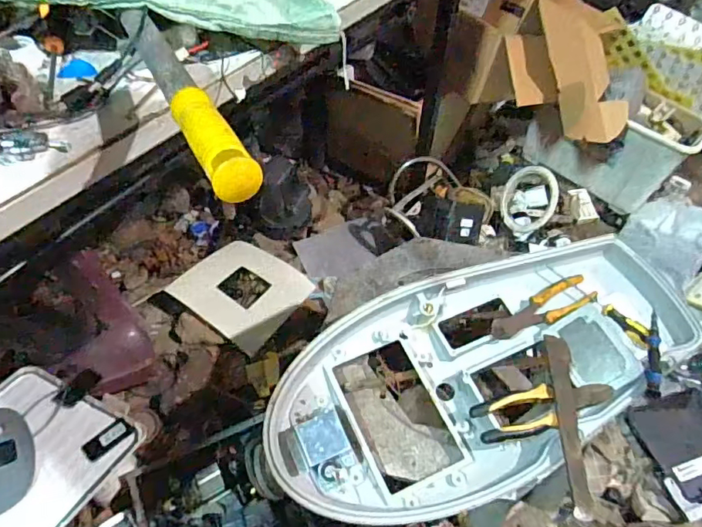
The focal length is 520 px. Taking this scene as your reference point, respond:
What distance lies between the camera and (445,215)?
3.648ft

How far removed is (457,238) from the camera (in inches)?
44.35

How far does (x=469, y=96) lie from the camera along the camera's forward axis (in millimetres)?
1174

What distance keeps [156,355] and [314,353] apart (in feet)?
1.869

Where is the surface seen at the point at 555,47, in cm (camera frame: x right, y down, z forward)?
(49.3, -52.1, 124.8)

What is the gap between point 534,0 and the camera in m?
1.067

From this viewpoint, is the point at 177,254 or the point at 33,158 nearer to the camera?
the point at 33,158

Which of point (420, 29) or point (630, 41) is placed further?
point (630, 41)

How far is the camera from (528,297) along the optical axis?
74.7 centimetres

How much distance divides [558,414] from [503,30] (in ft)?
2.738

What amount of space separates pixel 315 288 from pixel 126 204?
1.845 feet

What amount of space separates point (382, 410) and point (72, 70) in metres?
0.527

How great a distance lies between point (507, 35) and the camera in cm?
109.6

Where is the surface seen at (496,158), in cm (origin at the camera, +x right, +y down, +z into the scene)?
(42.6, -30.7, 151.3)

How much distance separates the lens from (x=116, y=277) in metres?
1.266

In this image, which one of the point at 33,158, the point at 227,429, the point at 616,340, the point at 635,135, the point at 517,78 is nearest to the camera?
the point at 33,158

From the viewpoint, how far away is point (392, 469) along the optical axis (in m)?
0.634

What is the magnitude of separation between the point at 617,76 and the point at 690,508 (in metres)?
0.961

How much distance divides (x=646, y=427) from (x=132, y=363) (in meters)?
1.035

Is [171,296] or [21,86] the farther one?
[171,296]

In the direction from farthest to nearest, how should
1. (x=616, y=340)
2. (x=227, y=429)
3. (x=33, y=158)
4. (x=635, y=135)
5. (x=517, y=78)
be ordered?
(x=635, y=135) > (x=517, y=78) > (x=227, y=429) > (x=616, y=340) > (x=33, y=158)

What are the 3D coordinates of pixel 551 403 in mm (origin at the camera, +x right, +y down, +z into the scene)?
(251, 176, 643)

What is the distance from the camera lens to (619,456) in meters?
1.010
